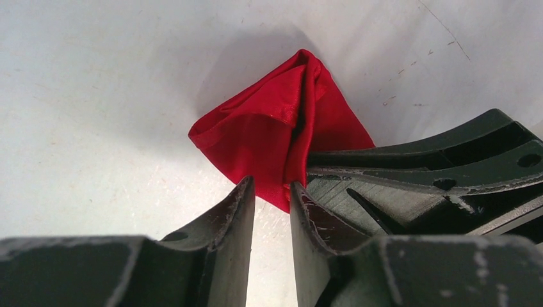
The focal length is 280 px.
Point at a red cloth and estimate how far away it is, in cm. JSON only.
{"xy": [287, 118], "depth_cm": 13.6}
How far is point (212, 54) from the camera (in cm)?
14.0
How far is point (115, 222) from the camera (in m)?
0.156
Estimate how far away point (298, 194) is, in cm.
11.9
